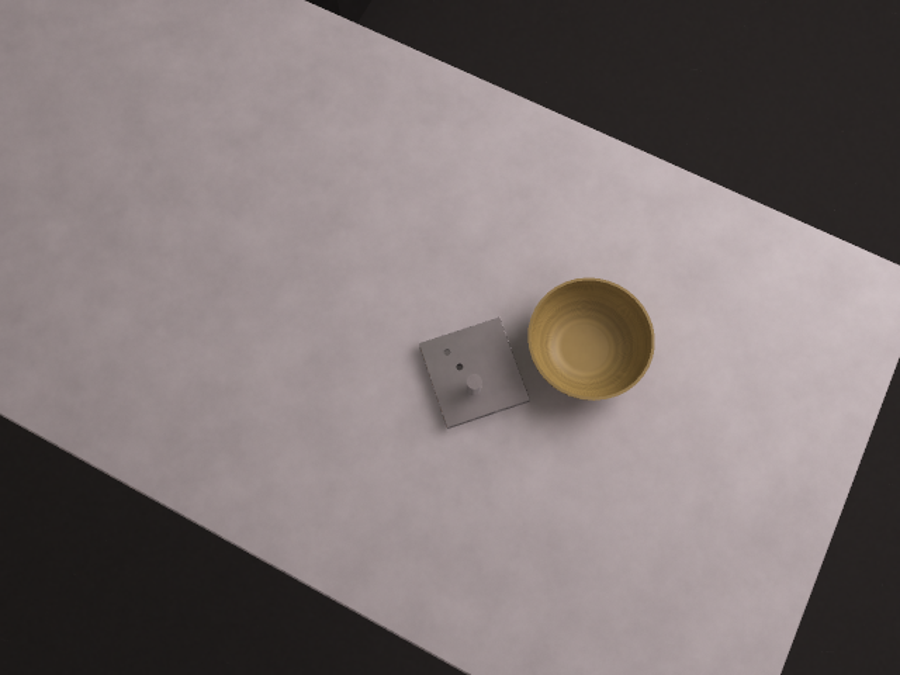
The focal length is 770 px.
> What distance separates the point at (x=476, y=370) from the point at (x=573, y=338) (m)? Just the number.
0.111
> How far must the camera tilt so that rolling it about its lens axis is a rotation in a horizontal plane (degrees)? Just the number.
15
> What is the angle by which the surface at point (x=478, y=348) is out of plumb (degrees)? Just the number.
90
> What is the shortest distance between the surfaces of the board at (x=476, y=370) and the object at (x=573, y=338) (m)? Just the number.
0.023
